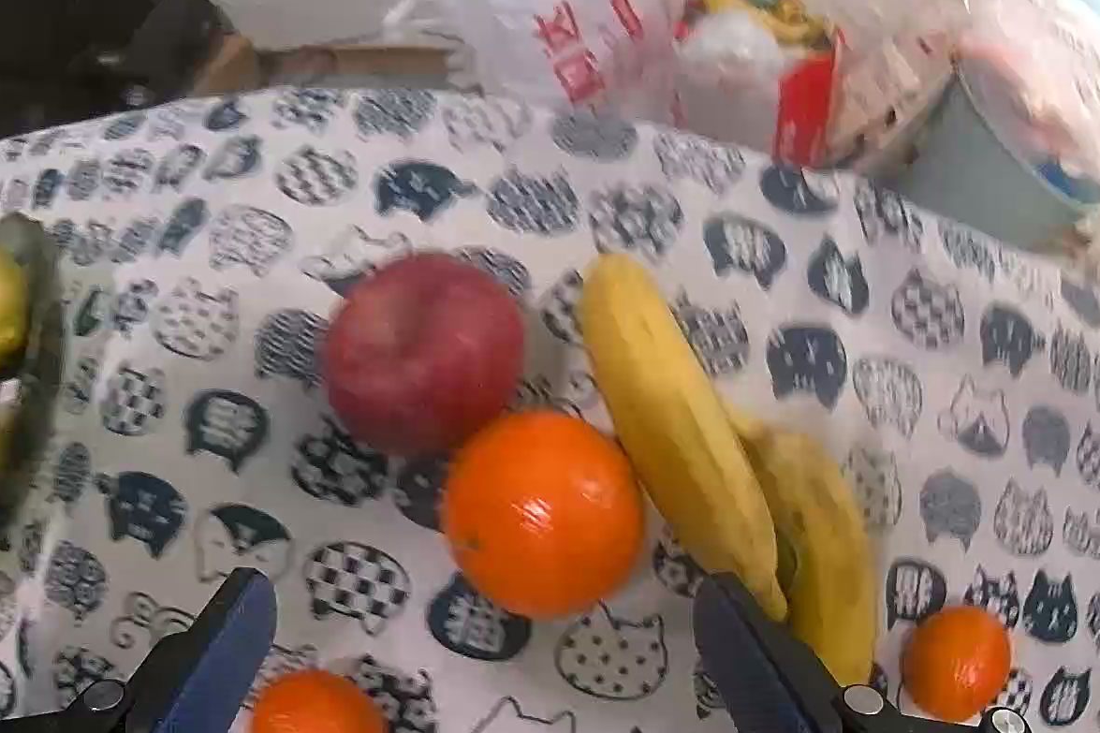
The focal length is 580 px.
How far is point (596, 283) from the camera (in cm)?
20.9
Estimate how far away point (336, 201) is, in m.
0.256
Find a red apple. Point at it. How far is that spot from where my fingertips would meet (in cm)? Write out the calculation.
Where the fingertips would meet: at (487, 585), depth: about 12.9 cm
Red apple: at (425, 354), depth: about 17.2 cm
Forward = object depth - fingertip depth = 17.2 - 12.9 = 4.3 cm
Right of the fingertips: about -1.8 cm
Down from the fingertips: about -5.8 cm
Total distance = sqrt(forward^2 + right^2 + down^2) = sqrt(4.3^2 + (-1.8)^2 + (-5.8)^2) = 7.4 cm
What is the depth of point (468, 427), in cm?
18.6
